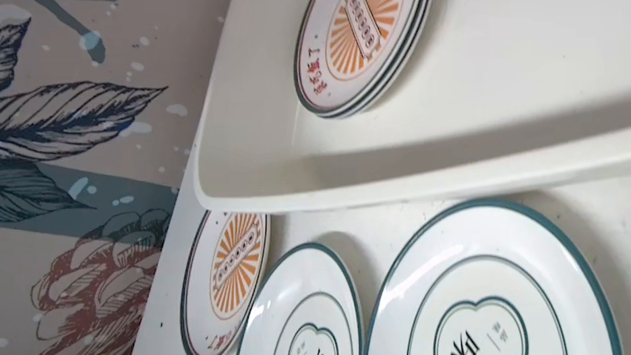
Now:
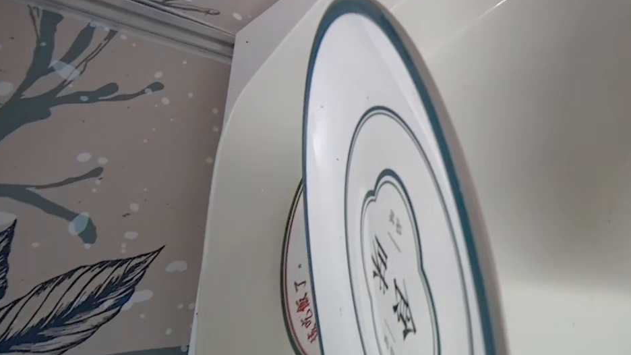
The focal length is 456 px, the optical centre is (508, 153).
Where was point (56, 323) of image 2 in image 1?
[55, 128]
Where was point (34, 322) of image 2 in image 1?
[34, 120]
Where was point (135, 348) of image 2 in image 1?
[127, 176]
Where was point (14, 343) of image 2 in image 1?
[12, 135]
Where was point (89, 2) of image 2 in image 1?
out of view
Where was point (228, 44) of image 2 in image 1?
out of view
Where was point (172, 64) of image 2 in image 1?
out of view
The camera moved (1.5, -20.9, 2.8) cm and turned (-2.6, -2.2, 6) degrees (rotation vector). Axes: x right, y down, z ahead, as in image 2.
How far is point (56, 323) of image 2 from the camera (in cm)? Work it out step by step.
Match in image 1: (55, 128)
Lens distortion: small, but non-square pixels can throw off triangulation
Estimated depth ≈ 60.5 cm
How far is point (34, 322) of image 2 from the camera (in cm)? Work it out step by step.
Match in image 1: (34, 120)
Lens distortion: small, but non-square pixels can throw off triangulation
Estimated depth ≈ 59.1 cm
